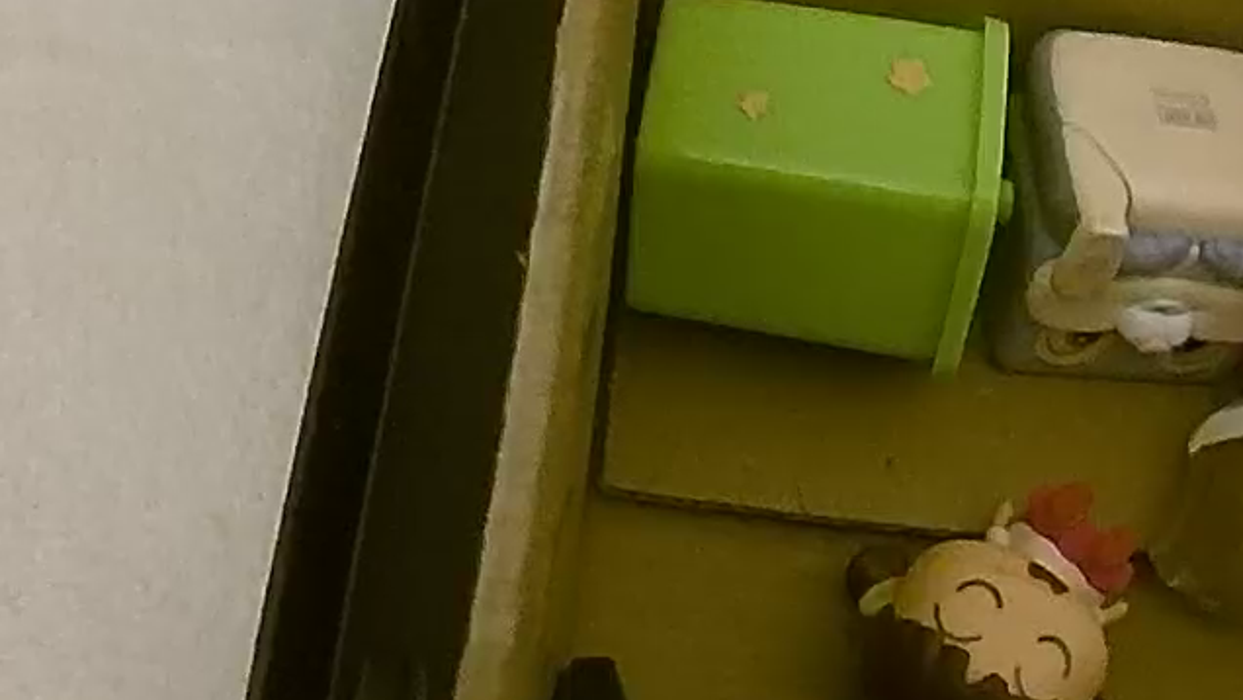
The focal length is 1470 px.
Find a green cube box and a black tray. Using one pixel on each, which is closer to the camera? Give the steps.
Green cube box: pixel (814, 180), depth ≈ 18.3 cm
Black tray: pixel (434, 268), depth ≈ 24.9 cm
Compare the depths: 18.3 < 24.9
Closer: green cube box
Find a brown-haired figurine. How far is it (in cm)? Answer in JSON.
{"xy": [987, 657], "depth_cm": 17.7}
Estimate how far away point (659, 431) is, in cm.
21.6
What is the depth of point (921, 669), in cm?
18.2
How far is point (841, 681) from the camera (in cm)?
19.9
